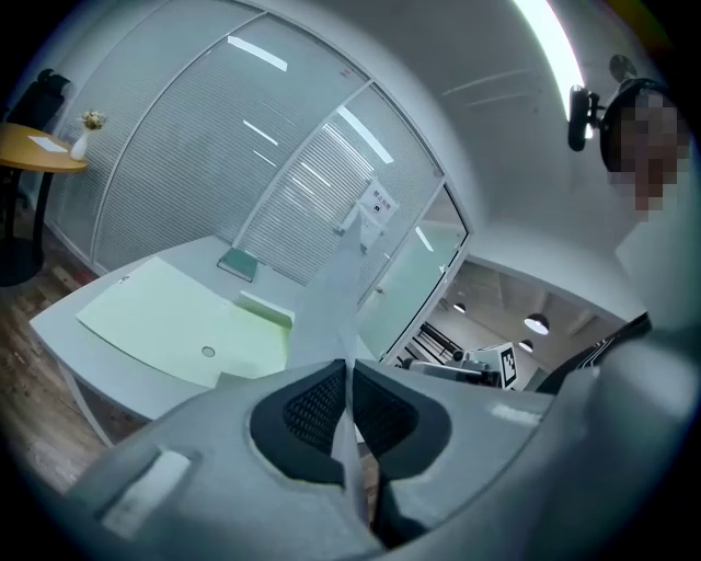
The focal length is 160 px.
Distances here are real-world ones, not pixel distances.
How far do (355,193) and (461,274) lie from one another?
15.110 ft

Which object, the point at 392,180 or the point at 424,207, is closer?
the point at 392,180

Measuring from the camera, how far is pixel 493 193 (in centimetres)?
182.1

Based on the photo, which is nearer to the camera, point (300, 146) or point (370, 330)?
point (300, 146)

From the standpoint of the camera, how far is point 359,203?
3.815ft

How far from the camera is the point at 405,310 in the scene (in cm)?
196.5

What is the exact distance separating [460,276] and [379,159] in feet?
15.156

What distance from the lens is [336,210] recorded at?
1.118 m

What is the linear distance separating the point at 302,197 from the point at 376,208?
0.566 m

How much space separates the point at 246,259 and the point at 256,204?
37.0 cm

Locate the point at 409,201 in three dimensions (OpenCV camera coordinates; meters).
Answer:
(0.532, -0.690, 1.330)

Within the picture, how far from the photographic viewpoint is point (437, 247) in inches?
75.14

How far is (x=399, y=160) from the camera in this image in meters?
1.168

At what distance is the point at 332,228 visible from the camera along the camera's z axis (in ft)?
3.768

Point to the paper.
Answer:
(334, 297)

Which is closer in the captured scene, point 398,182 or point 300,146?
point 300,146

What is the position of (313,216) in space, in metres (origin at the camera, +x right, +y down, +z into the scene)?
(-0.236, -0.427, 1.069)

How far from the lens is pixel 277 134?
0.787m
